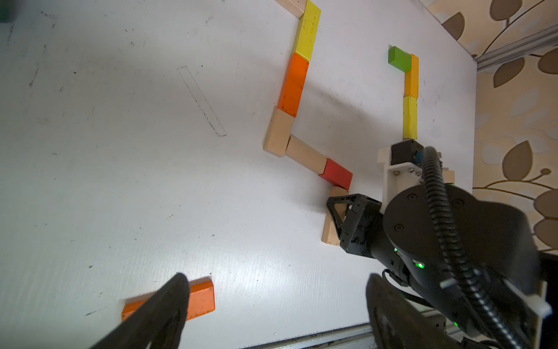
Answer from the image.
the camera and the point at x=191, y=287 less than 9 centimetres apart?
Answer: No.
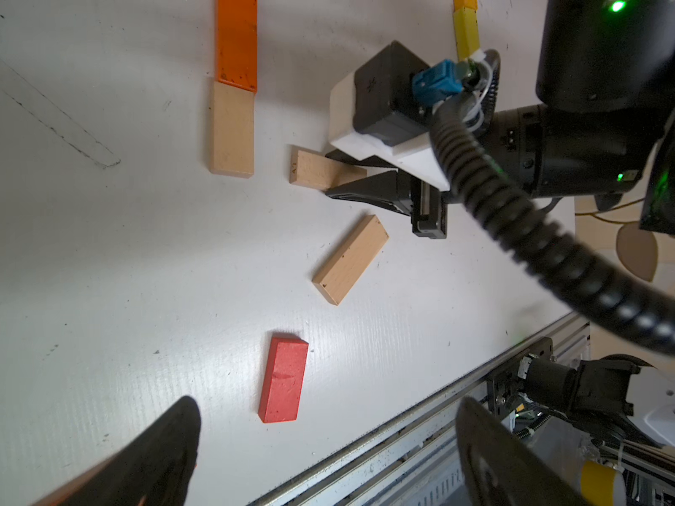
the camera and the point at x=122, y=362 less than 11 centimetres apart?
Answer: No.
